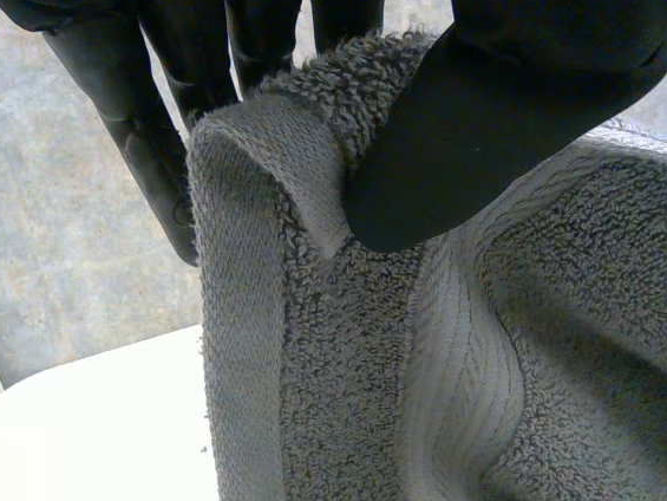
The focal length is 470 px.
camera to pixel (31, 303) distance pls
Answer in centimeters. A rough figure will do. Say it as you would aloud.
sixty-one centimetres
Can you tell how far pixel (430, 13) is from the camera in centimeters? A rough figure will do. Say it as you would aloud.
sixty-eight centimetres
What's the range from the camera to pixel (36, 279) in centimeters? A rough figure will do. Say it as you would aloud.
sixty centimetres
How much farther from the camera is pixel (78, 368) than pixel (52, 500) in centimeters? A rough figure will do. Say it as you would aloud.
twenty-five centimetres
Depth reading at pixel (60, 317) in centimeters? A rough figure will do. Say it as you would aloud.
sixty-two centimetres
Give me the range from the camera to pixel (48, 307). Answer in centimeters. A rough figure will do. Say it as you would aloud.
sixty-one centimetres
